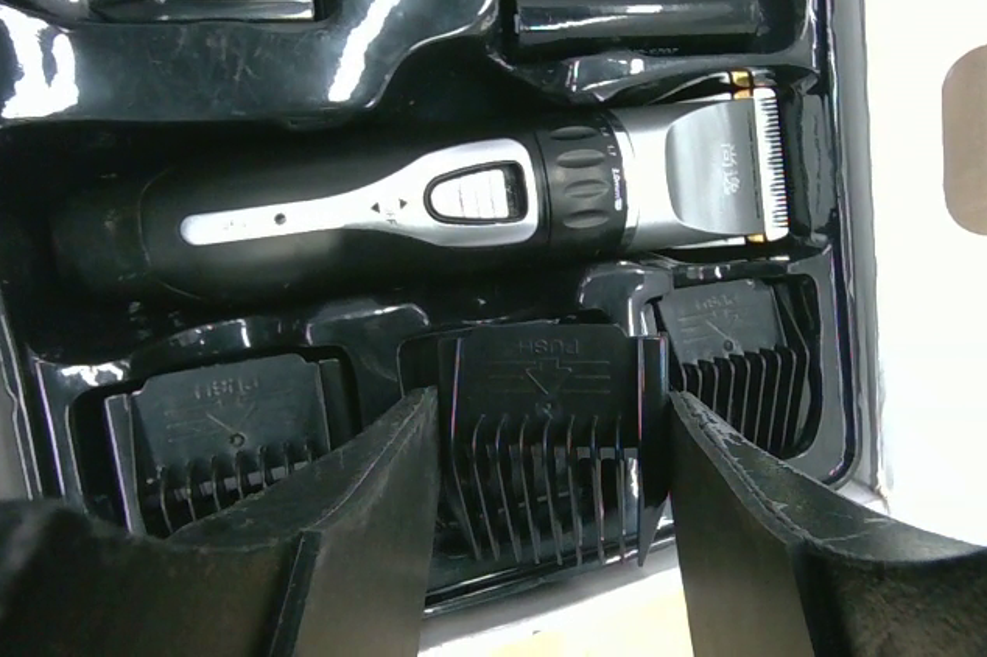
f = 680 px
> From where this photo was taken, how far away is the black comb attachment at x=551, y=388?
Its depth is about 13.3 cm.
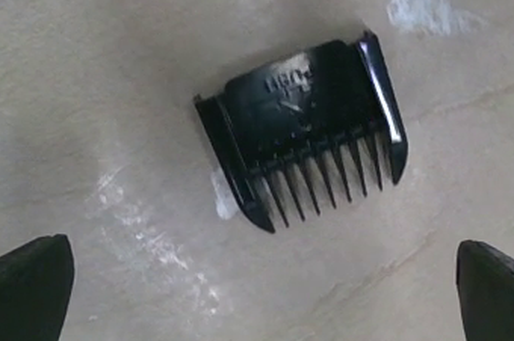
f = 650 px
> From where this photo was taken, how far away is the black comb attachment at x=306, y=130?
Its depth is about 16.9 cm.
